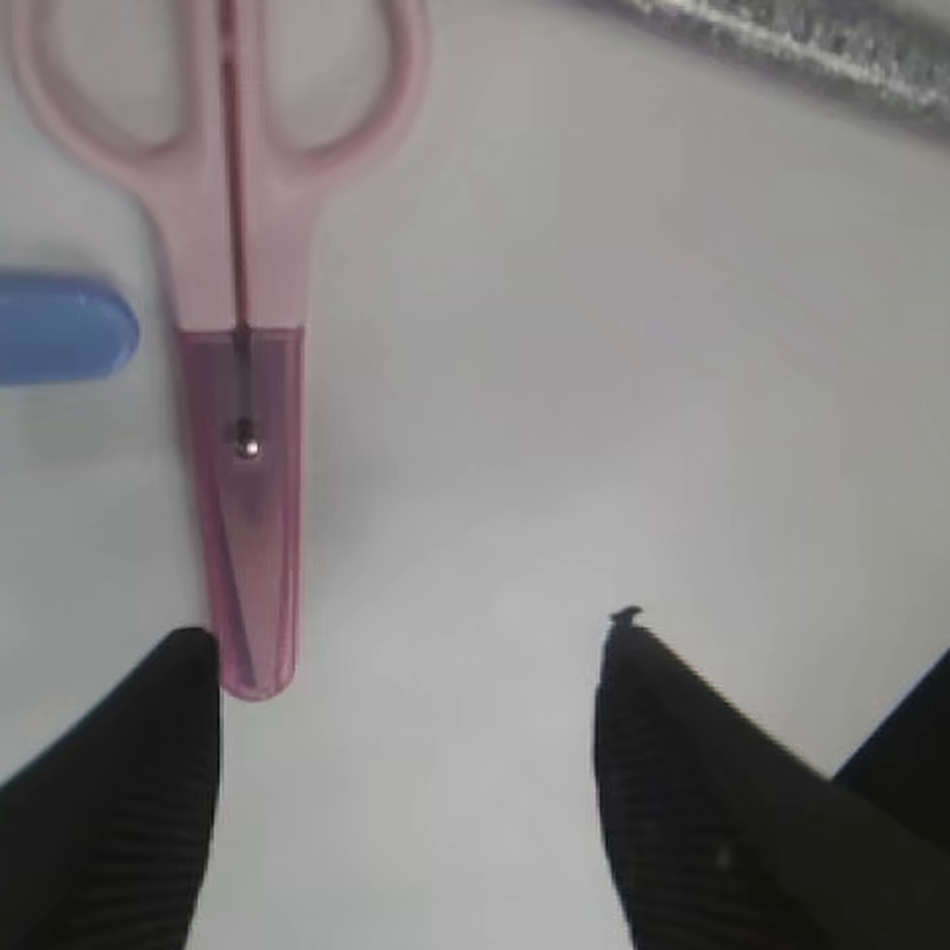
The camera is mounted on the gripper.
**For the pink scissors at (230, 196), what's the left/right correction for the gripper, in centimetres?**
left 2.5 centimetres

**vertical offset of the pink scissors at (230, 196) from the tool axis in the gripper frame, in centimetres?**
up 5.6 centimetres

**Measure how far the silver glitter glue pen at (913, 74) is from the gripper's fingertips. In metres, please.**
0.120 metres

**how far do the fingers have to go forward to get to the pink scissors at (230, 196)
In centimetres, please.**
3.9 centimetres

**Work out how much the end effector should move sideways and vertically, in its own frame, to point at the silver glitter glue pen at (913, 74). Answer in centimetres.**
right 7.7 centimetres, then up 7.2 centimetres

